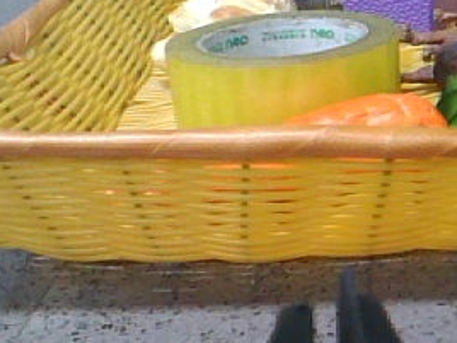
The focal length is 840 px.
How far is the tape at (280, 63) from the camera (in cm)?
37.3
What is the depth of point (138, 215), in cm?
29.1
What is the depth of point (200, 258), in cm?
31.4
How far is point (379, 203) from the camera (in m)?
0.283
